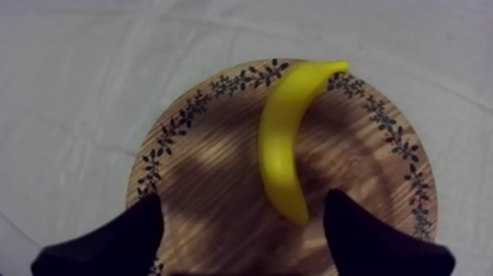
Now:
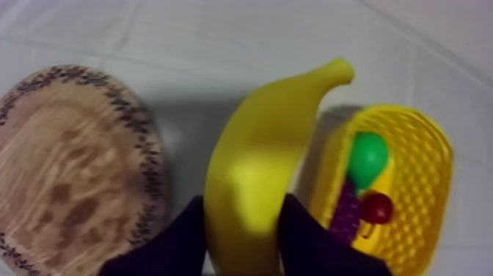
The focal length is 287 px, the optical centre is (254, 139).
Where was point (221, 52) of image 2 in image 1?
[472, 70]
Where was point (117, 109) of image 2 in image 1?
[379, 127]
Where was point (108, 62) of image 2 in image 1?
[356, 64]
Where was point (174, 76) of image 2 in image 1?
[435, 93]
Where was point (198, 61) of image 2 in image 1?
[454, 77]
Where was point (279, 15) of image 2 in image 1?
out of view
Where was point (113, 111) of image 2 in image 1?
[375, 130]
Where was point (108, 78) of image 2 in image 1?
[366, 85]
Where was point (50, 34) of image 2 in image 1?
[256, 16]
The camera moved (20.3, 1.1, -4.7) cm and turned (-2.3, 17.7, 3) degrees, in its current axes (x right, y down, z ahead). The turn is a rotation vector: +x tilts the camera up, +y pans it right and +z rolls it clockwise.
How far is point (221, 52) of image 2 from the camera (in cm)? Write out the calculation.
Match in image 1: (472, 70)
Lens distortion: too large to triangulate
Depth ≈ 36.1 cm
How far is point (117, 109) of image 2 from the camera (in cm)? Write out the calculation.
Match in image 1: (379, 127)
Lens distortion: too large to triangulate
Depth ≈ 31.7 cm
